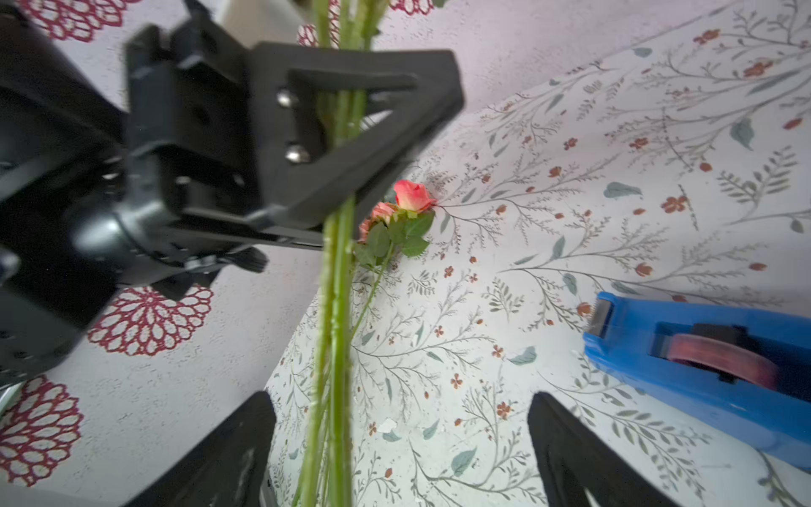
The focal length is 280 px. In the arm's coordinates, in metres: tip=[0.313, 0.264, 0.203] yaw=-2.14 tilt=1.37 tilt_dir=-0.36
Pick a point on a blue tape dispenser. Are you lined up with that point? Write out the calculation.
Blue tape dispenser: at (703, 351)
Where the gripper would land, going straight down: (607, 492)
Error right in the image ≈ 0.086 m
Error up in the image ≈ 0.040 m
Image right, in the arm's axes = (cos(yaw), sin(yaw)) = (cos(-2.14), sin(-2.14)) = (-0.539, -0.842)
Image up, in the arm's axes = (-sin(yaw), cos(yaw)) = (0.842, -0.539)
Move = error right * image right + error up * image up = 0.086 * (-0.539, -0.842) + 0.040 * (0.842, -0.539) = (-0.013, -0.094) m
Target = tip + move = (0.313, 0.264) + (-0.013, -0.094) = (0.300, 0.170) m
Distance to move = sqrt((-0.013)^2 + (-0.094)^2) = 0.095 m
Lined up (within 0.02 m)? 0.095 >= 0.02, so no
